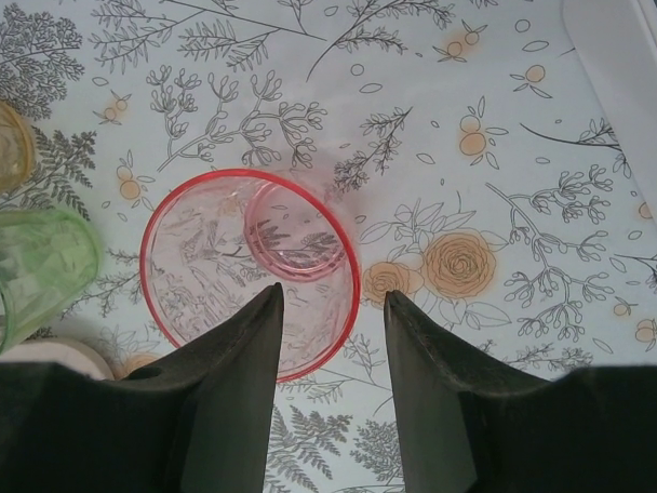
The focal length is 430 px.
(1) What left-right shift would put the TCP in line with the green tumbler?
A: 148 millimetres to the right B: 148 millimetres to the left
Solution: B
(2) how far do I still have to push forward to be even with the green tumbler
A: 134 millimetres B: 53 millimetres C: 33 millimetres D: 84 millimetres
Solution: B
